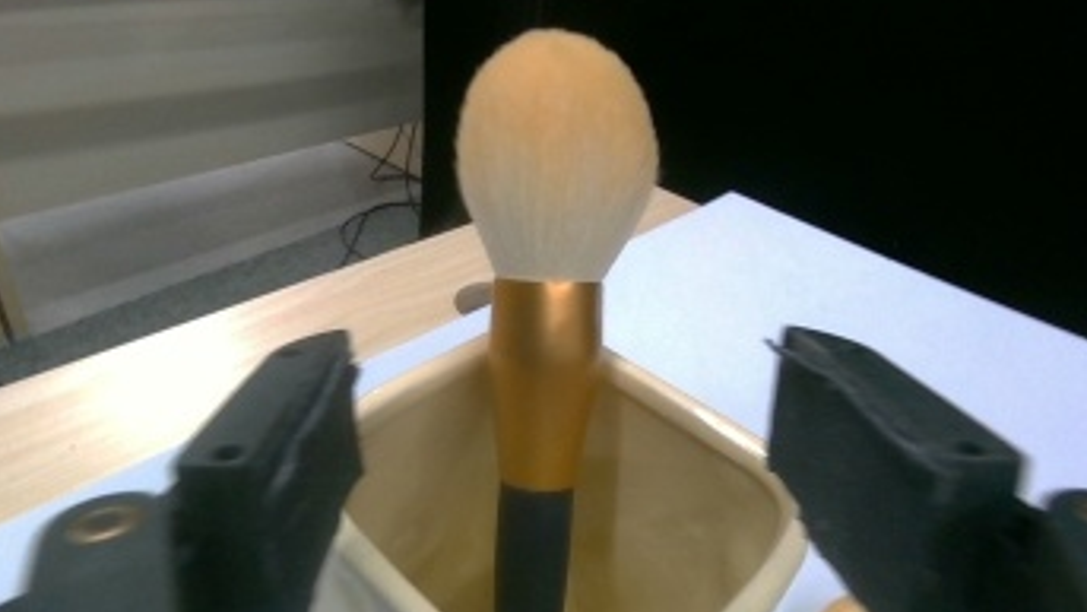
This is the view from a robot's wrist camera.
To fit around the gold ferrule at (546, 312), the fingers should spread 2.1 cm.
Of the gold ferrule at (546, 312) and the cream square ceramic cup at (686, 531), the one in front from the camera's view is the gold ferrule.
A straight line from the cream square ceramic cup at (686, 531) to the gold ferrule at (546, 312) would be 6.5 cm long.
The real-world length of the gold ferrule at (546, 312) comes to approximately 4.3 cm.
